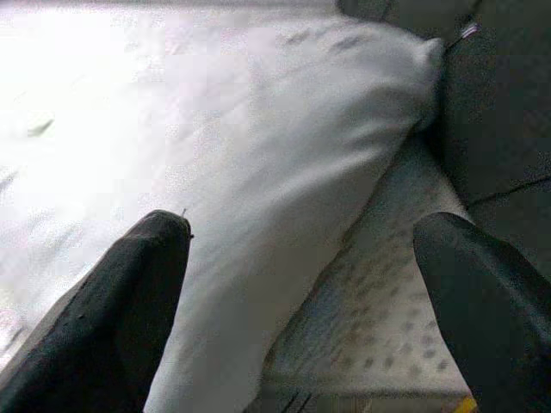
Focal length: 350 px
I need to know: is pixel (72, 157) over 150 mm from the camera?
Yes

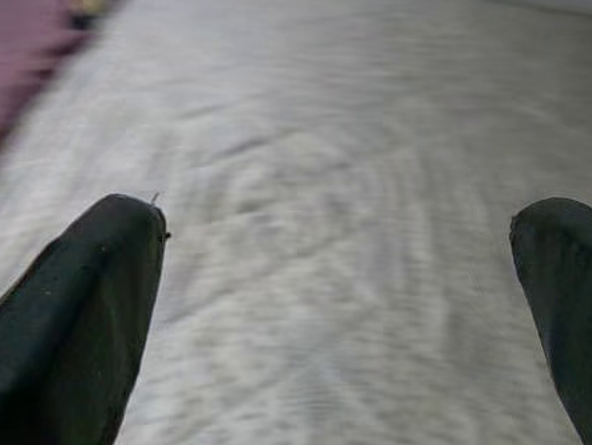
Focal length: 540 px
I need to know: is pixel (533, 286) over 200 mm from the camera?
No

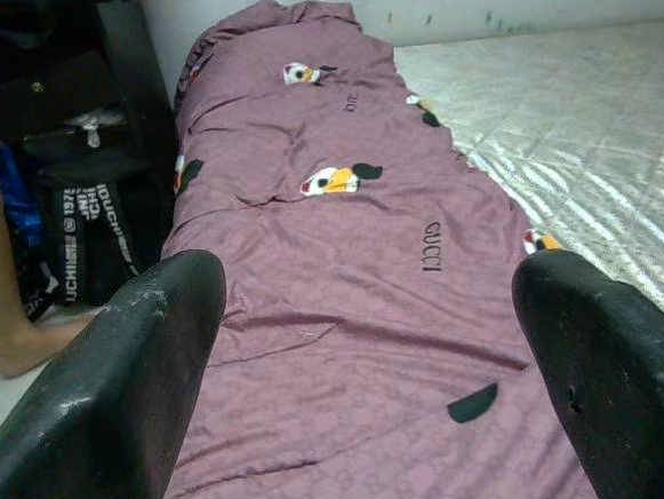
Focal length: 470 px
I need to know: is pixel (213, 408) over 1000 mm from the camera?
No

